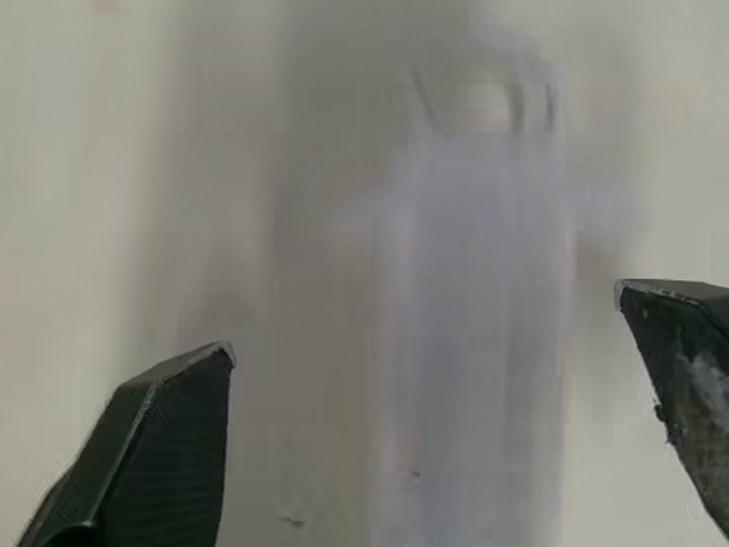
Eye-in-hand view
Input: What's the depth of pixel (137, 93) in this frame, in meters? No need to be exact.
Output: Around 0.14 m.
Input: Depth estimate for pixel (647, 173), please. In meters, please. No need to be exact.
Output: It's about 0.11 m away.
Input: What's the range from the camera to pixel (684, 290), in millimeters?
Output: Somewhere near 85 mm.
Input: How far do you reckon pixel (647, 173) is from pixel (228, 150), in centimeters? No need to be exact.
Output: They're about 9 cm apart.
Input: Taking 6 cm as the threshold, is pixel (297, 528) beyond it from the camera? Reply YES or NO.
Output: YES
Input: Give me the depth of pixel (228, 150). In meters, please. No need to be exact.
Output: The camera is 0.13 m from pixel (228, 150).
